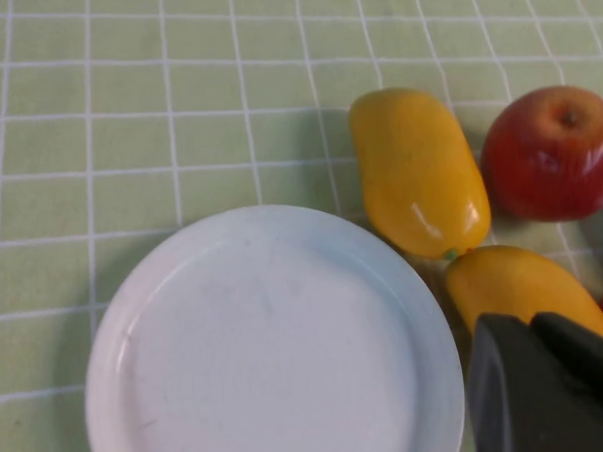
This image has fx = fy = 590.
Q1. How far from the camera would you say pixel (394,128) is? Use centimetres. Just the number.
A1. 33

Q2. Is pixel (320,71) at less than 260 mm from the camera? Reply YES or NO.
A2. NO

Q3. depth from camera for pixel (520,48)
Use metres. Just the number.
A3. 0.44

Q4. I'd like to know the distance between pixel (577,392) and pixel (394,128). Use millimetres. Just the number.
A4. 260

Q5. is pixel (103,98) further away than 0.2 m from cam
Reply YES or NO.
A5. YES

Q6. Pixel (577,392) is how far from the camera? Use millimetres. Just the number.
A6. 83

